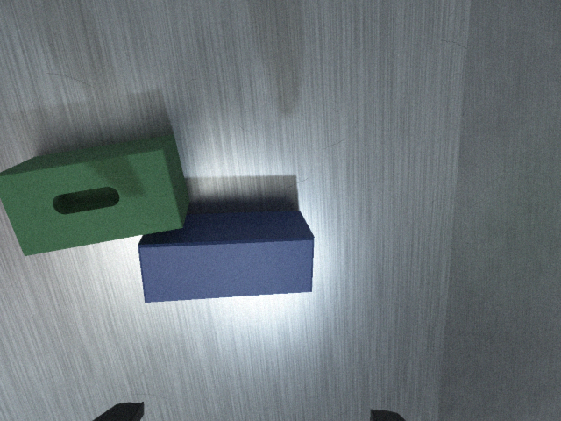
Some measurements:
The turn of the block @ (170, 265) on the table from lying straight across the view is 1°.
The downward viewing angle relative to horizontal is 69°.
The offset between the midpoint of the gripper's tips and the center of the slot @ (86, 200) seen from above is 8 centimetres.
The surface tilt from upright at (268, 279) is 90°.
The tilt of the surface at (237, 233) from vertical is 0°.
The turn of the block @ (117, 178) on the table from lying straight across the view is 8°.
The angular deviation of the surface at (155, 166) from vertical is 90°.
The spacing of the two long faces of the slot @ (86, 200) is 1 centimetre.
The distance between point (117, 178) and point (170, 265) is 5 centimetres.
